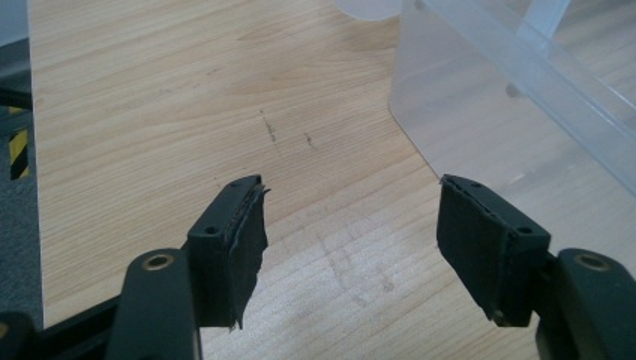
Q: Depth-wise, the pale wood-grain table near (150, 96) or point (510, 81): which comes first?
A: Point (510, 81).
Q: quick check: point (161, 269) or point (503, 45) closer to cam?
A: Point (161, 269).
Q: Depth check: is point (48, 299) in front of point (602, 216) from the camera's point of view? (yes/no)
A: No.
Q: Which is farther away in this picture, point (188, 227) or point (564, 273)?
A: Point (188, 227).
Q: How distant is point (188, 227) from point (510, 81)? (Unit: centimeters)
A: About 17 cm.
